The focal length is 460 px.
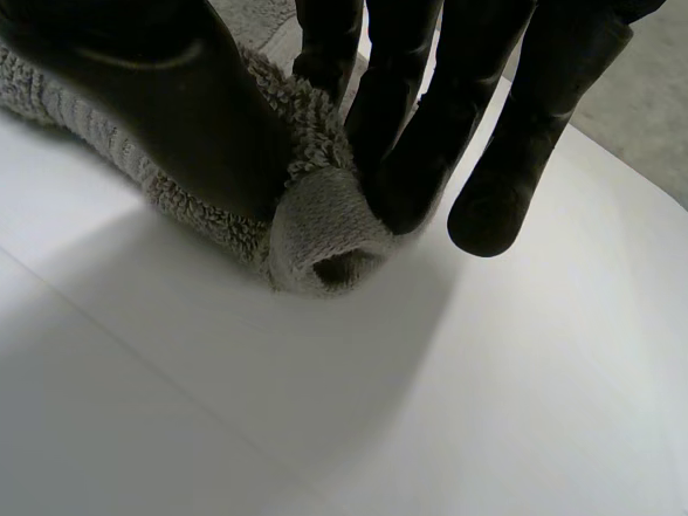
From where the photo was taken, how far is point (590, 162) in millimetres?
446

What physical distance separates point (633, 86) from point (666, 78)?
2.8cm

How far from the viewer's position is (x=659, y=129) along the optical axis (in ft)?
1.618

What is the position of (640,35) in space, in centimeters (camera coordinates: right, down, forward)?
(29.9, -22.4, 46.4)

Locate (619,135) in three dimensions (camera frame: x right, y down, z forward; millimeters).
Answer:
(306, -136, 511)

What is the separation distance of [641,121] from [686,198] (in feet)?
0.334

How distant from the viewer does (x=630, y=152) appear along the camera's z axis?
0.514m

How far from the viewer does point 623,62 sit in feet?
1.574

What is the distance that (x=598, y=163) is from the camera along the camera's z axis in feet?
1.485

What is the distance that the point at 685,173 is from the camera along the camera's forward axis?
0.502 m

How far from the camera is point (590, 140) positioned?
478mm

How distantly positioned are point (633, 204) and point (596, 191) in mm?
50

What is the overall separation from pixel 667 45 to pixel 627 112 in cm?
6.9

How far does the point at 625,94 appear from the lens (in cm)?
49.1

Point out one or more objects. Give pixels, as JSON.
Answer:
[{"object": "towel", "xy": [321, 232]}]
